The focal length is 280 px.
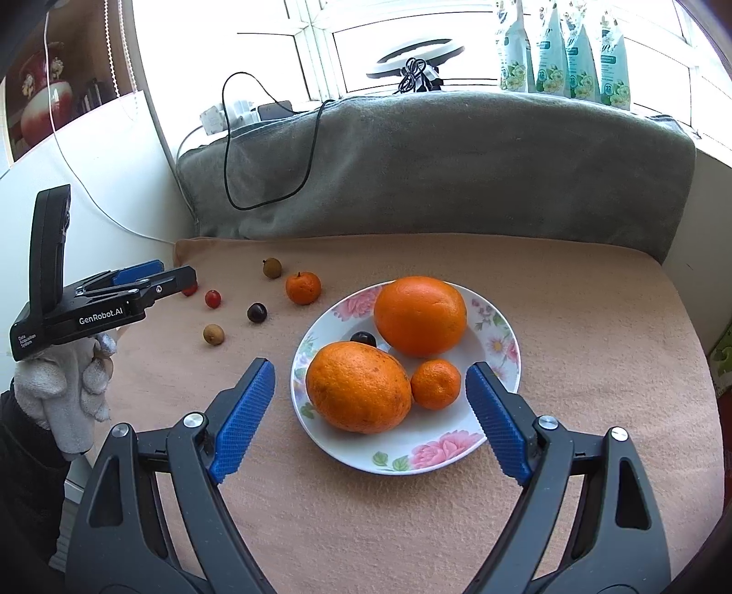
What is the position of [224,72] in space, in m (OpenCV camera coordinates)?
(-0.351, -0.531, 0.470)

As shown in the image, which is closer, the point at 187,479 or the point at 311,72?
the point at 187,479

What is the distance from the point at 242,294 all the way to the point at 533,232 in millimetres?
395

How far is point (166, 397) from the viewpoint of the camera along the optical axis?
0.811 feet

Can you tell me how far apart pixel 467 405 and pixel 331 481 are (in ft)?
0.368

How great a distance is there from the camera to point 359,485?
16.1 cm

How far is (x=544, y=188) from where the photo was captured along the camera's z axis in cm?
26.0

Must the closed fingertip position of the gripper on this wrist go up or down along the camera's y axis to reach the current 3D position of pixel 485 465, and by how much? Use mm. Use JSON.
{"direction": "down", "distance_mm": 83}

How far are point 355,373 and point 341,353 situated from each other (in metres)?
0.018

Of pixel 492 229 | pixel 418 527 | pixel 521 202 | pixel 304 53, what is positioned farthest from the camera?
pixel 304 53

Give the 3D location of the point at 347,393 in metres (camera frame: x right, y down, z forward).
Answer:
(-0.012, 0.060, 0.155)

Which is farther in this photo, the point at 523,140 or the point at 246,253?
the point at 246,253

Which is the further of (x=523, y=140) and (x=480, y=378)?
(x=523, y=140)

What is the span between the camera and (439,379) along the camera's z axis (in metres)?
0.182

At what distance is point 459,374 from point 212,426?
0.166m

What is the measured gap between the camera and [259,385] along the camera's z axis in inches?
3.88

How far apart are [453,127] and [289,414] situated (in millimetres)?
318

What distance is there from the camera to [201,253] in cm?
48.1

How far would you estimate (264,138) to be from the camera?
0.322m

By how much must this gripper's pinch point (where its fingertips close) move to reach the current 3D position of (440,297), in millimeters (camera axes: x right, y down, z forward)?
(52, -30, 72)

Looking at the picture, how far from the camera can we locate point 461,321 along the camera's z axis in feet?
0.666

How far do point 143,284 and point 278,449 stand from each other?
162 millimetres

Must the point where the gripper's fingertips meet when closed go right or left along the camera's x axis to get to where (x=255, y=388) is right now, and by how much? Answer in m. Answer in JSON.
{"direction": "left", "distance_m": 0.043}

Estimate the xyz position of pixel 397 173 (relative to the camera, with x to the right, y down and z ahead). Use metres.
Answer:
(0.034, -0.130, 0.298)

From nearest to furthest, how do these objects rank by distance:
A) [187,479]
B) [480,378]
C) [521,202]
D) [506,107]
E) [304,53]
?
1. [187,479]
2. [480,378]
3. [506,107]
4. [521,202]
5. [304,53]

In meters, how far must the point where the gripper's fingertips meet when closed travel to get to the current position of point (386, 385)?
0.039

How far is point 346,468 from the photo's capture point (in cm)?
17.2
